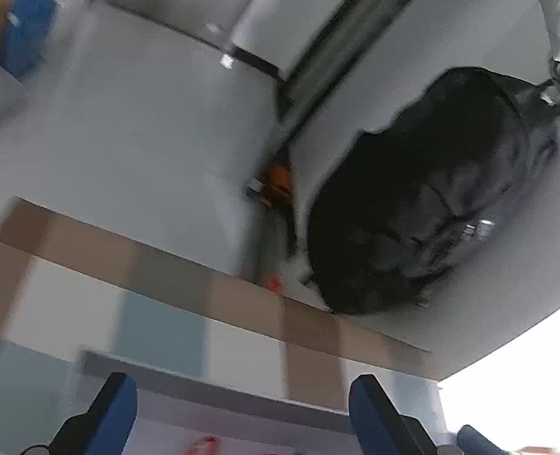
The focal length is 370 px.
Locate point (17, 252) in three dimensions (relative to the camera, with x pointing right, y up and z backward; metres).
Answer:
(-0.166, -0.010, -0.194)

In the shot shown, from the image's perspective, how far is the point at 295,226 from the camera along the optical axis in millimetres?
1130

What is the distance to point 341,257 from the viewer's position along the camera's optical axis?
0.561m

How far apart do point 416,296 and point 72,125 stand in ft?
3.296

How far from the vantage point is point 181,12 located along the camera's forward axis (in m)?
2.009

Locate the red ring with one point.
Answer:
(201, 454)

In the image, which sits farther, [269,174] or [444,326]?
[269,174]

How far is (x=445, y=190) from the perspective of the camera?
0.439 m

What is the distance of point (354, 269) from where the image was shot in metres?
0.546

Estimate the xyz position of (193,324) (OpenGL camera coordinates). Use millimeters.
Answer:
(-59, -66, -244)

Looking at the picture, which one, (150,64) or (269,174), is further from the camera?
(150,64)

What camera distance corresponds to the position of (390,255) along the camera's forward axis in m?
0.508

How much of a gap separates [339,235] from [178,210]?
0.537m

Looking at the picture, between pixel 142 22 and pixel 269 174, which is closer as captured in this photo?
pixel 269 174

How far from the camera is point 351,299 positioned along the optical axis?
0.559 m

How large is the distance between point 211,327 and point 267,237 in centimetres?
82.3

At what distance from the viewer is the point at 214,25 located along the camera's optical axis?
6.866ft

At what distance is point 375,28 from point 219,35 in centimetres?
163.2
